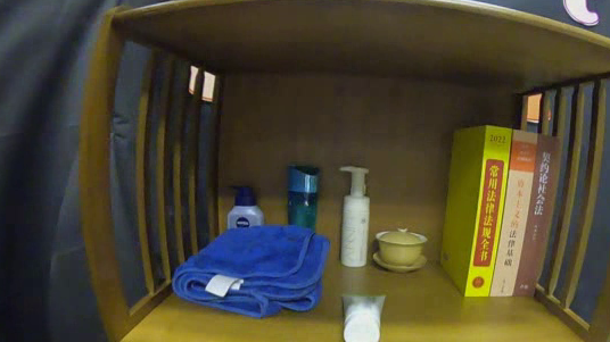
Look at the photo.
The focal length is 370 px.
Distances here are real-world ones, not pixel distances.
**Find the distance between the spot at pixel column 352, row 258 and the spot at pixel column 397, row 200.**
14.3 cm.

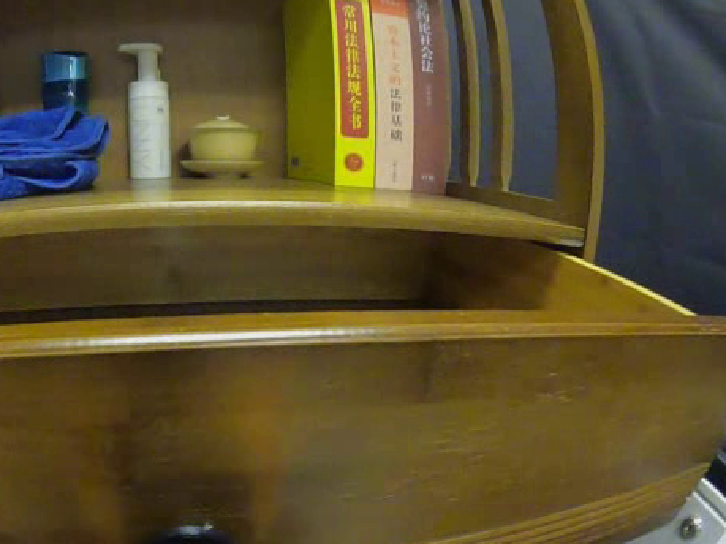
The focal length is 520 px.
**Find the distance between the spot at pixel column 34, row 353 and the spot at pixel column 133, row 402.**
2.6 cm.

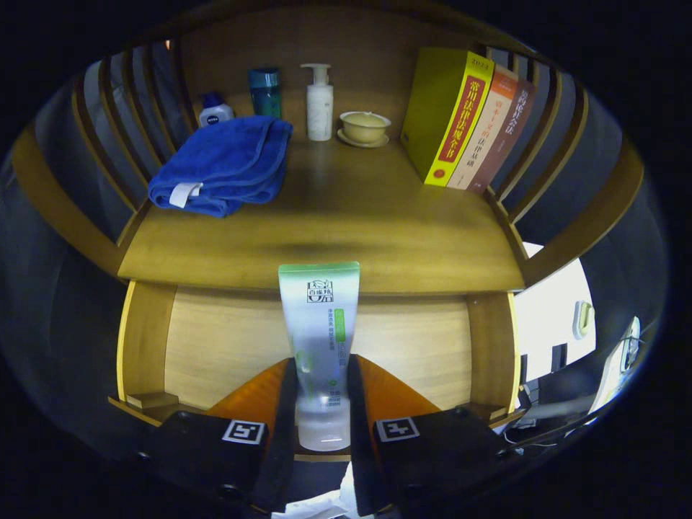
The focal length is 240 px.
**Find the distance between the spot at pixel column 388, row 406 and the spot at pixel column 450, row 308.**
32.1 cm.

